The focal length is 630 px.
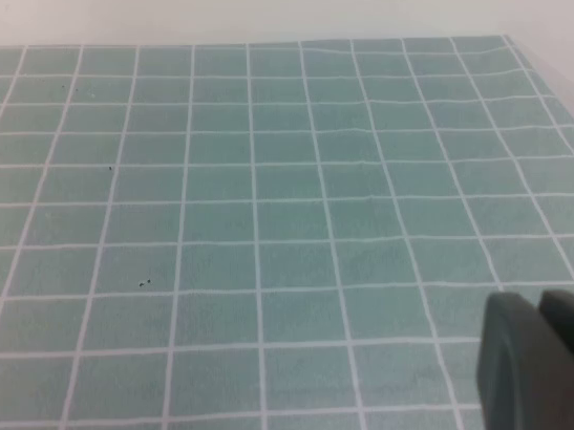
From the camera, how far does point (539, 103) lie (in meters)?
0.546

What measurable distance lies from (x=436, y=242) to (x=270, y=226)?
0.108 metres

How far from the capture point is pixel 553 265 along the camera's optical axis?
0.401 m

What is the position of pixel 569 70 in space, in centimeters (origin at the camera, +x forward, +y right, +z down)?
(66.2, 29.2, -15.0)

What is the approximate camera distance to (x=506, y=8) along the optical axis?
61.1 cm

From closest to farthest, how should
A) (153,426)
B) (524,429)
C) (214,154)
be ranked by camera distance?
(524,429)
(153,426)
(214,154)

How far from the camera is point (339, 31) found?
61.1 centimetres

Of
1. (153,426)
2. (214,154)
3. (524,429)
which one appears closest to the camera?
(524,429)

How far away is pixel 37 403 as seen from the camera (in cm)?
31.3

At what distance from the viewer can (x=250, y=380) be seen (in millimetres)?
328

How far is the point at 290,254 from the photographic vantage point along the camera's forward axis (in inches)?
15.63

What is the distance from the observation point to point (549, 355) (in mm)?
90

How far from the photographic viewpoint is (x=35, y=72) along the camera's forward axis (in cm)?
54.5

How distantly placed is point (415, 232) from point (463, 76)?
0.221 m

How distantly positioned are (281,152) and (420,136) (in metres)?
0.112

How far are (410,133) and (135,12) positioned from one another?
10.69 inches

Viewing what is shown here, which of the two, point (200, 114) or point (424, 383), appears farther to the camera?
point (200, 114)

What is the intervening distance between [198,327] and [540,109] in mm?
357

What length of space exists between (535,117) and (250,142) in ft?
0.784

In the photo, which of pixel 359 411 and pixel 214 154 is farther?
pixel 214 154

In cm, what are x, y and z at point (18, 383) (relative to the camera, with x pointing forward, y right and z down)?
(32.0, -13.5, 8.5)

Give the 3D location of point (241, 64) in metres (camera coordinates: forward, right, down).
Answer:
(0.574, -0.041, -0.136)

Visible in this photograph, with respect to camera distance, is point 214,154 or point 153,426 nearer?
point 153,426
